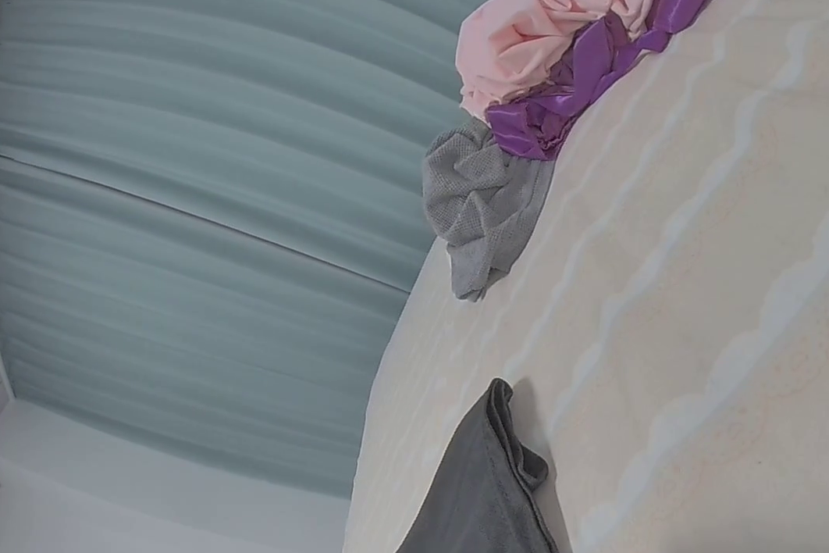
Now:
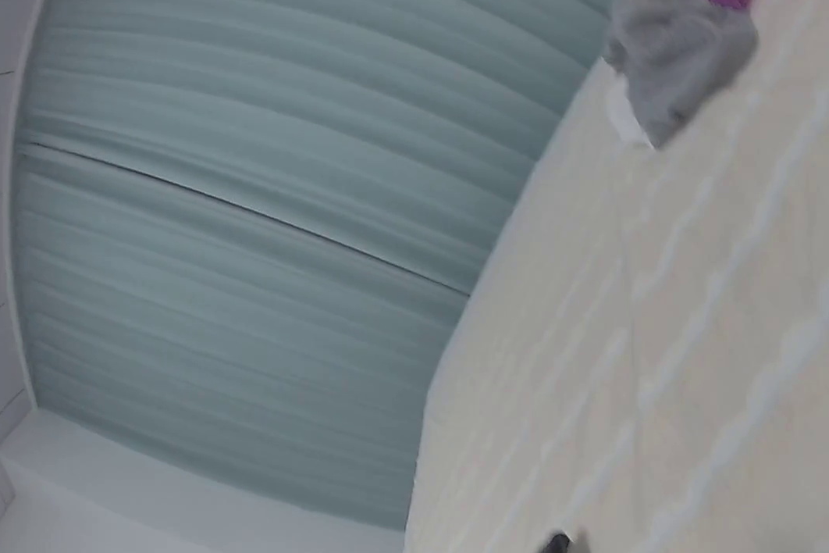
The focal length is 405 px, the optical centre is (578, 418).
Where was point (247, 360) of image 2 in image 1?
[207, 351]
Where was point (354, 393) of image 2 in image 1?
[307, 379]
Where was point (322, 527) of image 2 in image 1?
[285, 498]
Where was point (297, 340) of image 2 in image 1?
[251, 332]
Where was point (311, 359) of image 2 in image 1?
[265, 349]
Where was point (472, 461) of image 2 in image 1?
[373, 502]
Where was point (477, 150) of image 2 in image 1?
[412, 155]
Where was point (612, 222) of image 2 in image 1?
[441, 357]
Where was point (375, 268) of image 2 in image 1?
[320, 267]
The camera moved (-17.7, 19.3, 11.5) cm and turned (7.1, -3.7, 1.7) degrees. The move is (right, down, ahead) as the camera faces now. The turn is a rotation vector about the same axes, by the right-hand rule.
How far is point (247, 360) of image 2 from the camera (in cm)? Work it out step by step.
Same point in image 1: (207, 351)
Lens distortion: too large to triangulate
Depth ~ 154.0 cm
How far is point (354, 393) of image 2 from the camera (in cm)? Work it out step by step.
Same point in image 1: (307, 379)
Lens distortion: too large to triangulate
Depth ~ 177.0 cm
